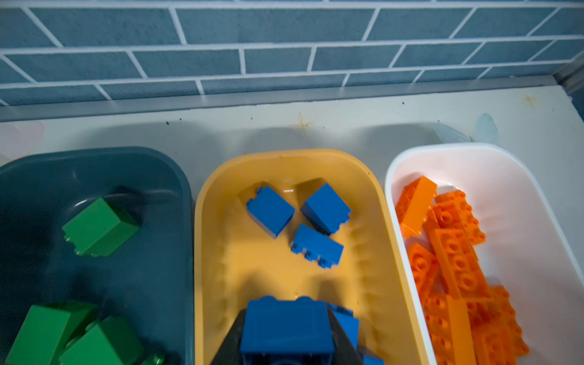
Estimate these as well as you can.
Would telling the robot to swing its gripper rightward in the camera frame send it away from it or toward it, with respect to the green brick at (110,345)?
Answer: Away from it.
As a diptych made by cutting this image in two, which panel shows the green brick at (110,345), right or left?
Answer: Left.
